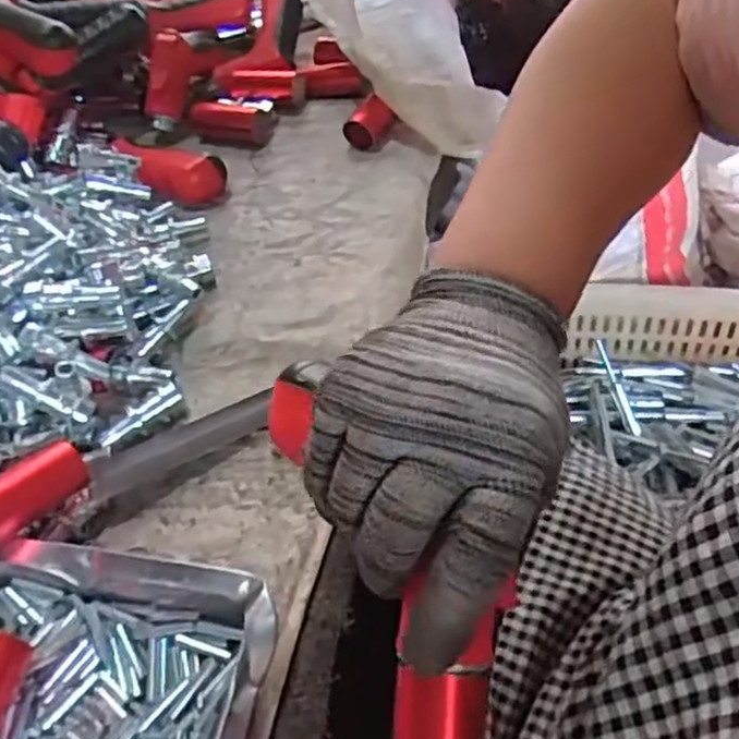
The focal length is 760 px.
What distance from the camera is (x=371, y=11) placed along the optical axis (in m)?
0.72

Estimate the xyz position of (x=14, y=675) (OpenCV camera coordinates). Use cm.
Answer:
(-15.0, 12.8, 34.4)

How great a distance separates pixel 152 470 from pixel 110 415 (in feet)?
0.23

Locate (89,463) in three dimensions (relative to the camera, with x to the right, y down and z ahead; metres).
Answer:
(-0.154, 0.050, 0.435)

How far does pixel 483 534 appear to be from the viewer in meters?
0.23

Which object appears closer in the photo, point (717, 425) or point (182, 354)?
point (182, 354)

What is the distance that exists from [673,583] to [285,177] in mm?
449

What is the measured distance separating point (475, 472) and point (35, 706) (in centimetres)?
24.5

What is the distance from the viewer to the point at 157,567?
1.204 ft

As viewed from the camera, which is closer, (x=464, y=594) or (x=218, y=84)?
(x=464, y=594)

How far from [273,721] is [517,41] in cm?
87.8

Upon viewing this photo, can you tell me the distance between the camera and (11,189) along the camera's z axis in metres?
0.53

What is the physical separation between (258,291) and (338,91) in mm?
255

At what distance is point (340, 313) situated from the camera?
1.649ft

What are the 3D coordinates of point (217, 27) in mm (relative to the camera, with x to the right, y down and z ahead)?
(-150, -341, 734)

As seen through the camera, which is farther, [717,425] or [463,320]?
[717,425]

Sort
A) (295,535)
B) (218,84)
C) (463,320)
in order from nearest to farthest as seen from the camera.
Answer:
(463,320), (295,535), (218,84)

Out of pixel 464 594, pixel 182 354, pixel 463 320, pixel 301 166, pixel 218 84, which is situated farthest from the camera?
pixel 218 84

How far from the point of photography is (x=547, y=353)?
272 millimetres

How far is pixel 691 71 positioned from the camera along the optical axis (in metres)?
0.31

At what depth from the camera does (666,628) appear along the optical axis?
0.27 metres

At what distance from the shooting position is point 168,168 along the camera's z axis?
0.59 m

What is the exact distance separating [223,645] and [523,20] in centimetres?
86.5
